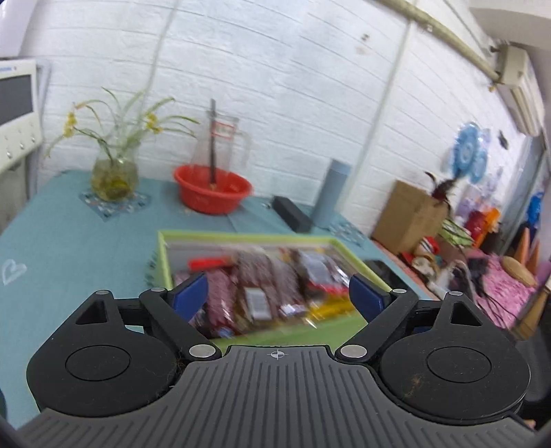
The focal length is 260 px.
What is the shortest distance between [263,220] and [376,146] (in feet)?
1.579

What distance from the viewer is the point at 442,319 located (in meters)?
0.068

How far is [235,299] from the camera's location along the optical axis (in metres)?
0.219

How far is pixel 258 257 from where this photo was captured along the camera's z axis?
0.274 m

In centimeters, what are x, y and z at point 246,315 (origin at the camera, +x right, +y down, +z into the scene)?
(-3.0, 8.8, 21.4)

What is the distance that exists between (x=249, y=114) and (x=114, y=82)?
360mm

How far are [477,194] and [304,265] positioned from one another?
1558 millimetres

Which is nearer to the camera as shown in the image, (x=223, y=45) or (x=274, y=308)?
(x=274, y=308)

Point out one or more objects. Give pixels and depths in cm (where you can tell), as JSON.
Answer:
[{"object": "lime green box", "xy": [162, 254], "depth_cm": 24.3}, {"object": "grey cylinder", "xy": [332, 193], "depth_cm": 65.6}, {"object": "black block", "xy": [290, 213], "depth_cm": 63.4}, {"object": "glass jug", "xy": [222, 150]}]

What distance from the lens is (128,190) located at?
1.519ft

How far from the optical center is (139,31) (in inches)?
16.18

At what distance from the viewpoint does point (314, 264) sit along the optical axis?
11.62 inches

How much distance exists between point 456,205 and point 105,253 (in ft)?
5.050

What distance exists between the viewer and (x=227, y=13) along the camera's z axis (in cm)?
46.4

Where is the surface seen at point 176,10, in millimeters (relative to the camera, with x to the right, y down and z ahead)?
(-243, -477, 417)

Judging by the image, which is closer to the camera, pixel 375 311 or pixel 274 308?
pixel 375 311

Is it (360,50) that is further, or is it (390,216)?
(390,216)

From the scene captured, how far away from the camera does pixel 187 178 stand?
1.837 ft
